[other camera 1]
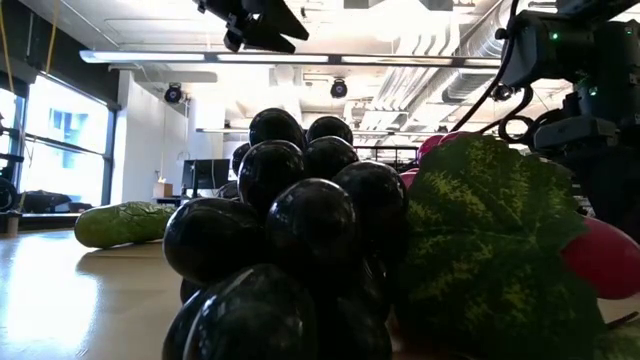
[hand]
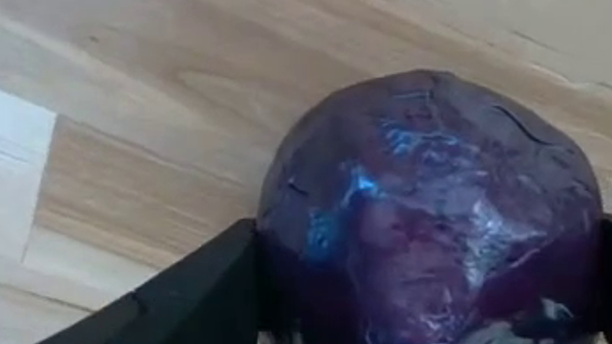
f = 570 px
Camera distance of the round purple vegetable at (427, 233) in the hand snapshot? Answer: around 8.0 centimetres
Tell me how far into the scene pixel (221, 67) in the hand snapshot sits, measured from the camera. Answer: around 12.8 centimetres
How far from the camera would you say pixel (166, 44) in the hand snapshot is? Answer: around 12.6 centimetres
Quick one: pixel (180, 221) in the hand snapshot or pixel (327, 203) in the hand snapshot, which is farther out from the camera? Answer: pixel (180, 221) in the hand snapshot
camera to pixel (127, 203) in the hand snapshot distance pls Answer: around 14.2 centimetres
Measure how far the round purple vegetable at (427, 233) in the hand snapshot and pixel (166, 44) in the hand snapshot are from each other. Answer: around 7.5 centimetres
